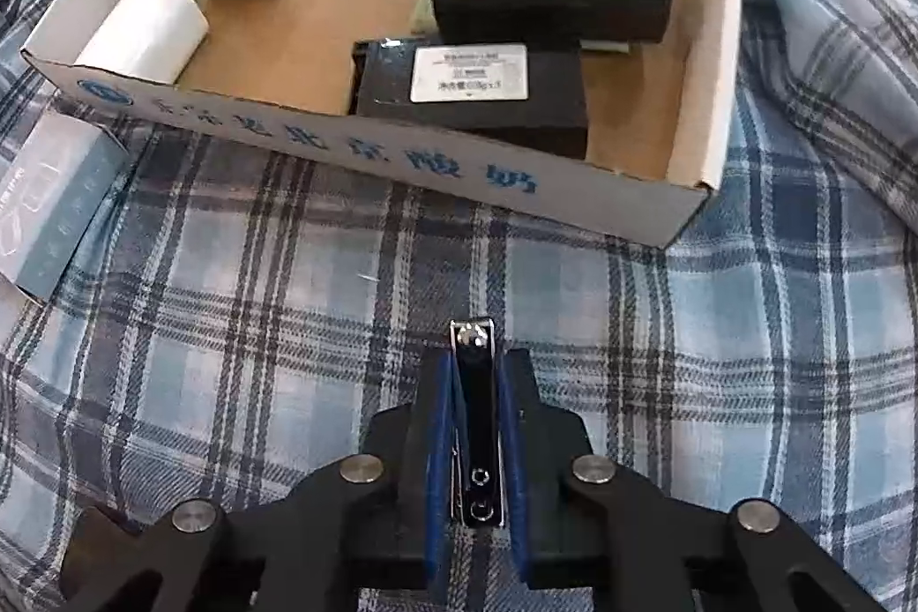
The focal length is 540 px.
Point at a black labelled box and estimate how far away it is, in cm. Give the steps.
Position in the image: (471, 85)
Opposite edges: (353, 85), (585, 104)
Size in the image = sqrt((585 - 353)^2 + (104 - 85)^2) = 233 px
Actual size ≈ 6.4 cm
Depth = focal length * actual size / size in the image = 540 * 6.4 / 233 = 14.8 cm
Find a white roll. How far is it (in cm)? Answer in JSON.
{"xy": [146, 32], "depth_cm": 16.0}
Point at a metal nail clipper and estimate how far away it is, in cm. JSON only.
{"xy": [474, 420], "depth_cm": 10.8}
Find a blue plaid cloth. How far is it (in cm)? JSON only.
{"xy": [824, 342], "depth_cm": 12.2}
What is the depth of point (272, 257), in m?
0.148
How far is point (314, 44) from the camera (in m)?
0.178
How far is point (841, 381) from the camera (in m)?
0.117
